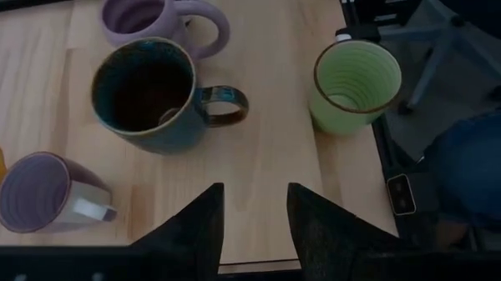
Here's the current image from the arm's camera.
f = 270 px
How would you describe where the dark teal mug at x=147, y=93 is, relative to the fingers, on all three gripper axes? Answer in cm. No need to be exact.
11 centimeters to the left, 1 centimeter up and 20 centimeters forward to get there.
